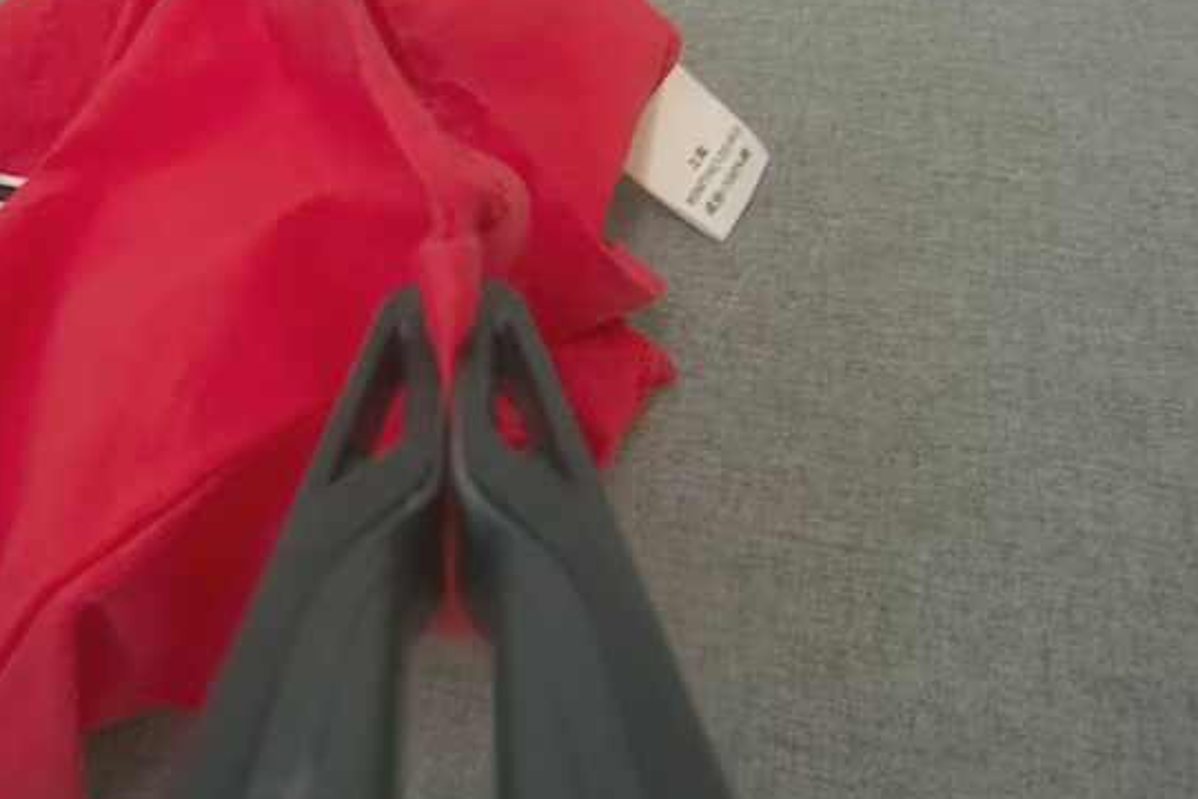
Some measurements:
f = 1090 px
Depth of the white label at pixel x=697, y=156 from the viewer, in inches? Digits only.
8.9

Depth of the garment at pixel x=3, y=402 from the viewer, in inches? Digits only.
6.8

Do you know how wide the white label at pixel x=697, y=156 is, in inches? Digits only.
1.2

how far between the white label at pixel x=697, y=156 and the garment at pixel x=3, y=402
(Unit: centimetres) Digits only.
13.9

